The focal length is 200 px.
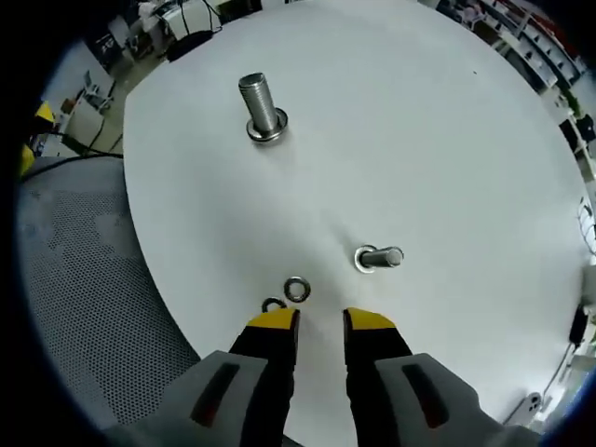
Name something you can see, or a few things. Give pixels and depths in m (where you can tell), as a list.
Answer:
- white round table [447, 140]: 0.163 m
- smaller bolt [379, 258]: 0.105 m
- grey mesh chair [65, 307]
- large threaded stud [263, 110]: 0.124 m

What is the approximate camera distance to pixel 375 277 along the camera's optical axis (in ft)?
0.45

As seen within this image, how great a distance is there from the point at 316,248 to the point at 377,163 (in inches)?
3.48

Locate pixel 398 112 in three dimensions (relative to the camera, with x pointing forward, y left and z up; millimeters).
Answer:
(170, -90, 117)

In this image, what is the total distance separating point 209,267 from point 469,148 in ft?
0.96

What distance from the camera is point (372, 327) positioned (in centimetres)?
8.3

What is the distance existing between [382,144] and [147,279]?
273 mm

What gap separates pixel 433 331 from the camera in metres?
0.13

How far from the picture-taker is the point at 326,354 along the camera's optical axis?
12.7 cm

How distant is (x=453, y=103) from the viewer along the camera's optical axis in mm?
176

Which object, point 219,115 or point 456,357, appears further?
point 219,115

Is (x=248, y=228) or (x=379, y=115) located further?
(x=379, y=115)

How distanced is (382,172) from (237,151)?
131mm

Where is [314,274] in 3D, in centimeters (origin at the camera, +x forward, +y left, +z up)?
(14.0, -0.1, -3.7)

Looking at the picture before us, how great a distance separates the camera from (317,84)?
0.588 feet

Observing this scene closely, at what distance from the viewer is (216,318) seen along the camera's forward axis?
5.28 inches

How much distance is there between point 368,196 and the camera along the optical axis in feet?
0.49
